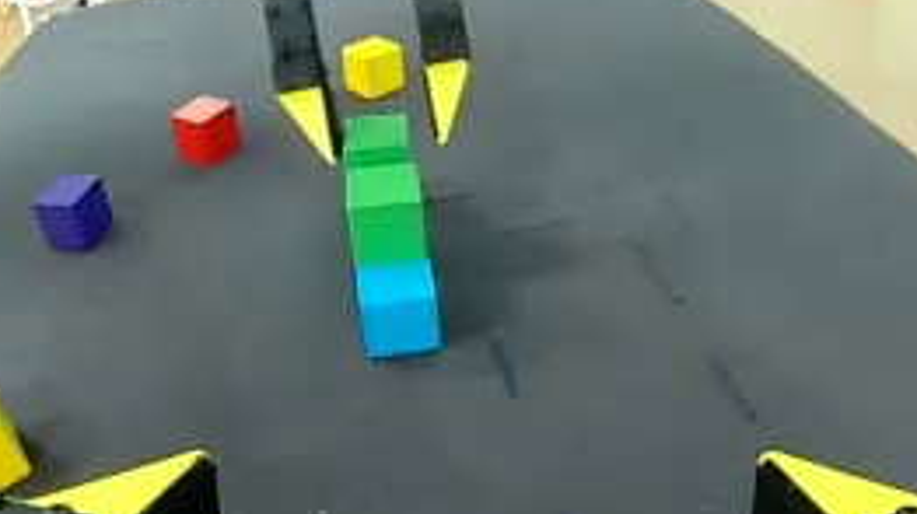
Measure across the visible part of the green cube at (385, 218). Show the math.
Actual span: about 4.1 cm
Endpoints: (380, 164), (391, 265)
Apparent span = sqrt((391 - 380)^2 + (265 - 164)^2) = 102 px
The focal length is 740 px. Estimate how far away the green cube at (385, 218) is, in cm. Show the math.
Distance from the camera = focal length * actual span / apparent span = 740 * 4.1 / 102 = 29.7 cm
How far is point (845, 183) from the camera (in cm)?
40.1
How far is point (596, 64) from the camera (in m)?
0.536
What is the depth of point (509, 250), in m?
0.355
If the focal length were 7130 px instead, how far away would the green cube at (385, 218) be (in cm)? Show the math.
Distance from the camera = focal length * actual span / apparent span = 7130 * 4.1 / 102 = 286.6 cm
